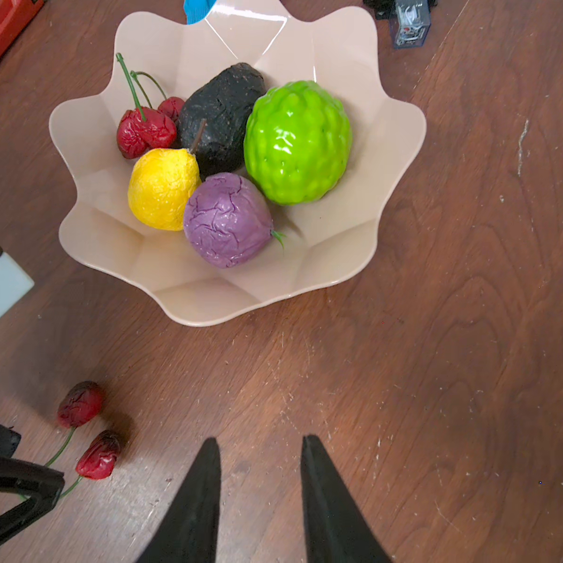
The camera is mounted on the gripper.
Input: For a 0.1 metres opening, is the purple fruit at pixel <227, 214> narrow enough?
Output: Yes.
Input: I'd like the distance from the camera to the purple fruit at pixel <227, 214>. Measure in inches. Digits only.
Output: 7.7
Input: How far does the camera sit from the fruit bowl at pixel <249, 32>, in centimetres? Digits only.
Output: 25.8
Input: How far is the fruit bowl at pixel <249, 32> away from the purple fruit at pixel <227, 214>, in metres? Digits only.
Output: 0.164
